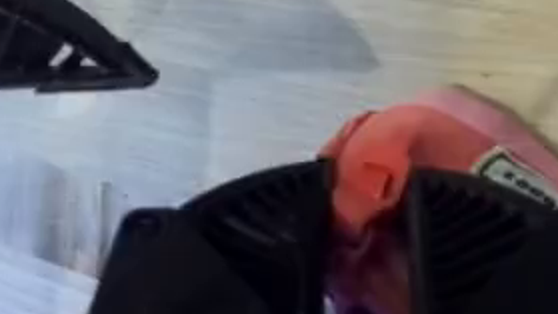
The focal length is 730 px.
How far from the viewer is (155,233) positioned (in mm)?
167

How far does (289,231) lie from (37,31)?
7.4cm

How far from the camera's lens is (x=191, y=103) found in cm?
32.6

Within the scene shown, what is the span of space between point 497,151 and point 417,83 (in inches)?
2.65

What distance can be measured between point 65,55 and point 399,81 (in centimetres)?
13.7

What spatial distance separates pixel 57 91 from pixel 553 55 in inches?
6.45

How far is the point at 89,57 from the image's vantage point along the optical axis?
0.180 meters

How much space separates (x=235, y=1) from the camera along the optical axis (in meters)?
0.312

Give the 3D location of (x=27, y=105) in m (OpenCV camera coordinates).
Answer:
(-0.123, -0.026, 0.376)

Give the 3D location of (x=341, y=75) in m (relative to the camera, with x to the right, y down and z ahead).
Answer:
(0.025, -0.033, 0.289)

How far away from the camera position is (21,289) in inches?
15.05

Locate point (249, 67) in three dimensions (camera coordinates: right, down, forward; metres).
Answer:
(-0.012, -0.038, 0.310)

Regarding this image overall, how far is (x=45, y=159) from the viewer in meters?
0.371

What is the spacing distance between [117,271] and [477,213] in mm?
81

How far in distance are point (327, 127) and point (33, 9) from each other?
145mm

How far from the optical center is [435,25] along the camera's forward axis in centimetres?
26.8

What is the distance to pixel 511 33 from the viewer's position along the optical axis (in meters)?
0.254

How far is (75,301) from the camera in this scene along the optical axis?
365 mm
